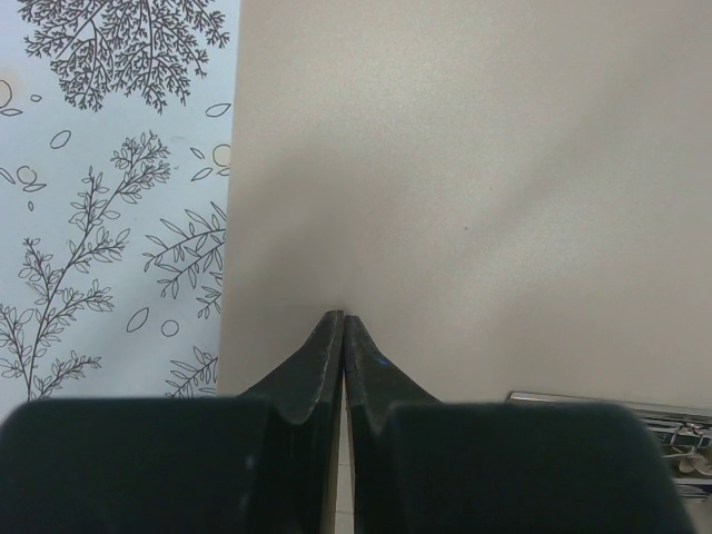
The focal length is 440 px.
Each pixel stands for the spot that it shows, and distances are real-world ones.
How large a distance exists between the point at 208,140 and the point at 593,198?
12.8cm

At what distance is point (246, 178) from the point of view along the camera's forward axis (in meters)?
0.141

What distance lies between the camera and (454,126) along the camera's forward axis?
5.47 inches

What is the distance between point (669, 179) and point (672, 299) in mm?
42

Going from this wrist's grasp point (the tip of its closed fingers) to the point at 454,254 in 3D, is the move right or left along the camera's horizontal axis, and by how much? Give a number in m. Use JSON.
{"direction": "right", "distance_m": 0.038}

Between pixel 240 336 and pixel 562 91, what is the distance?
133mm

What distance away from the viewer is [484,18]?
5.23 inches

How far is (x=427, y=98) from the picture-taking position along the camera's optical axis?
5.39 inches

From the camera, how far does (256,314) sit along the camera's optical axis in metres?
0.150

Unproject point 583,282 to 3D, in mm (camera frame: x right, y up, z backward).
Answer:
(82, -4, -151)

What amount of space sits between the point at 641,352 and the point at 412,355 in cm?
8.4

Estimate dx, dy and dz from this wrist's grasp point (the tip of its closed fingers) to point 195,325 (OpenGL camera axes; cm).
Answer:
(-5.1, -0.1, -0.1)

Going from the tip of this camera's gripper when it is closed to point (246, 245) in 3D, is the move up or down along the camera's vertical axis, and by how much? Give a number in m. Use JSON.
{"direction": "up", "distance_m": 0.027}

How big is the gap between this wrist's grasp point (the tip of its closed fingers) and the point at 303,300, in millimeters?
16

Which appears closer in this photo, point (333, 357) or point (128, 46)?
point (333, 357)

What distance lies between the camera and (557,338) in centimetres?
15.5

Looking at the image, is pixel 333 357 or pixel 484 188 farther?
pixel 484 188

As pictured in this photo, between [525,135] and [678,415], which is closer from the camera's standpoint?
[525,135]

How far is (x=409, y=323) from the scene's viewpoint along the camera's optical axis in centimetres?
15.2

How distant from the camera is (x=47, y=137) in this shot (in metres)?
0.137

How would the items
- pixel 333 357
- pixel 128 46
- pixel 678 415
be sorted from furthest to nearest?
pixel 678 415, pixel 128 46, pixel 333 357

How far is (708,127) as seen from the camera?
0.465ft

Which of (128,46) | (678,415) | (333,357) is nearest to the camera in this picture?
(333,357)

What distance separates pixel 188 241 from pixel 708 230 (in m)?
0.177

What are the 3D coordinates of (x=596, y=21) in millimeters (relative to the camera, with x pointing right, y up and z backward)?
(78, 77, -134)

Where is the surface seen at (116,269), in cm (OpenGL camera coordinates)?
(-7.8, 0.0, -14.6)

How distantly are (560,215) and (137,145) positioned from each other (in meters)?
0.140
